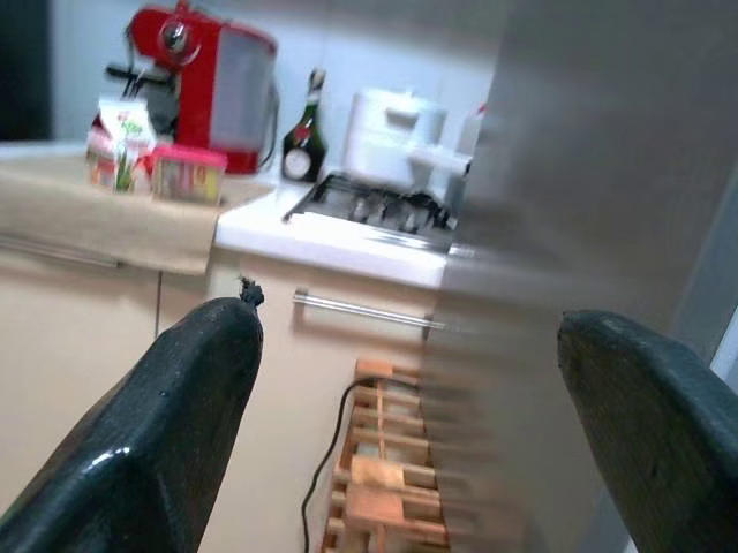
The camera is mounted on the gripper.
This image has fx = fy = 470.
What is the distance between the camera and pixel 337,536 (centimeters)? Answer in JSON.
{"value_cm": 45.2}
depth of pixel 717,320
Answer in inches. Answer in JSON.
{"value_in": 7.0}
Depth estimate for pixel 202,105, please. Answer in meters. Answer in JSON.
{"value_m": 0.902}
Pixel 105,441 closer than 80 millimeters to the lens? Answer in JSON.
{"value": true}
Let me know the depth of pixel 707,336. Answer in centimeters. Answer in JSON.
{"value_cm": 18.0}
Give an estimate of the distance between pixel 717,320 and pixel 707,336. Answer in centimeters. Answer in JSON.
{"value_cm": 0.7}
